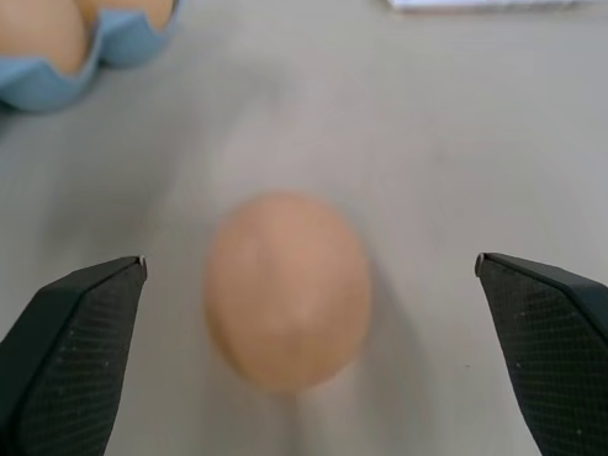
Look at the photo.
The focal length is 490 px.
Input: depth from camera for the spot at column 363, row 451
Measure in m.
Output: 0.114 m.
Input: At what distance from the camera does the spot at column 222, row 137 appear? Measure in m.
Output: 0.192 m.
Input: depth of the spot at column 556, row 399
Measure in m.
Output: 0.076 m.
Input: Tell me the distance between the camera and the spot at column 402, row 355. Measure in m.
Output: 0.125 m.
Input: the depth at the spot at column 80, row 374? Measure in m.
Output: 0.069 m.
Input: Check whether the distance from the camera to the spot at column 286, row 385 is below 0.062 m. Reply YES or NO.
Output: NO.
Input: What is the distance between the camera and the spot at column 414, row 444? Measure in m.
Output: 0.115 m.
